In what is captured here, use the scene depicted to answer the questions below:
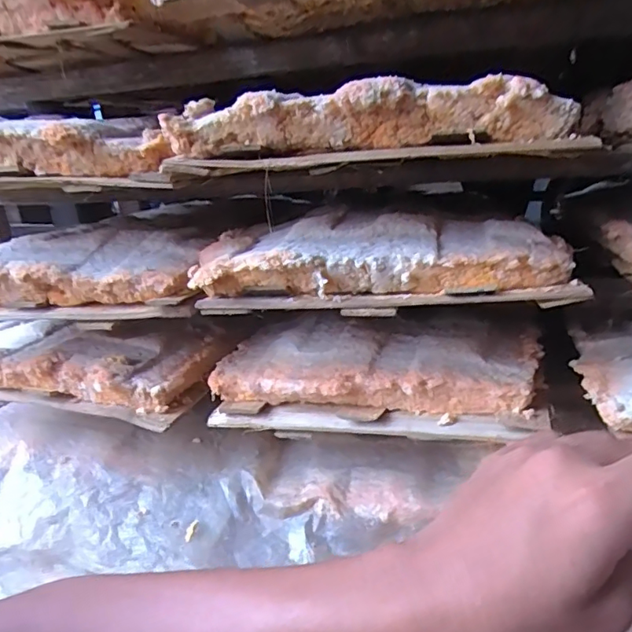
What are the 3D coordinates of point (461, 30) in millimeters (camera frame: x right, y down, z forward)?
(93, -182, 335)

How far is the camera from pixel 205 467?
422mm

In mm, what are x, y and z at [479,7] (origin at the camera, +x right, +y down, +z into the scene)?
(98, -184, 315)

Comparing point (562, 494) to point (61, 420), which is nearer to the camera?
point (562, 494)

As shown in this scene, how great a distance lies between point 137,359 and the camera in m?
0.411

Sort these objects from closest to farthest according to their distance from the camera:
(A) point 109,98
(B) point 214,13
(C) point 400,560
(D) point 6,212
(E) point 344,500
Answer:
1. (C) point 400,560
2. (B) point 214,13
3. (E) point 344,500
4. (A) point 109,98
5. (D) point 6,212

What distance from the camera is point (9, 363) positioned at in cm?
41.9

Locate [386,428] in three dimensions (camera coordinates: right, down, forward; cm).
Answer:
(4.5, 7.1, 33.4)

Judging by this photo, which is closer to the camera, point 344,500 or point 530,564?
point 530,564

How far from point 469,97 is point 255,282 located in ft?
0.505

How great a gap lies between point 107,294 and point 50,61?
223mm

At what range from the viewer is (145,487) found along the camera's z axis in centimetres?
41.5

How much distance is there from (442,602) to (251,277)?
197mm

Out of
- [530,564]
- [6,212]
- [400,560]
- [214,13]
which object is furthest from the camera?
[6,212]

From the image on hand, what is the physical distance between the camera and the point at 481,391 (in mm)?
325

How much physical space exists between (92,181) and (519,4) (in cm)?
29.0

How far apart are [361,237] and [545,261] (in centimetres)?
11.0

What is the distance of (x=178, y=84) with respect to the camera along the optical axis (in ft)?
1.322

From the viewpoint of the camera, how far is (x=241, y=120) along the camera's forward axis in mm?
289

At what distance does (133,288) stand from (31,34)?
0.646 feet

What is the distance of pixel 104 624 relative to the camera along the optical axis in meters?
0.235

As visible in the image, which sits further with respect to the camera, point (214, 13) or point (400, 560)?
point (214, 13)

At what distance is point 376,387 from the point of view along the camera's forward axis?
33.7cm
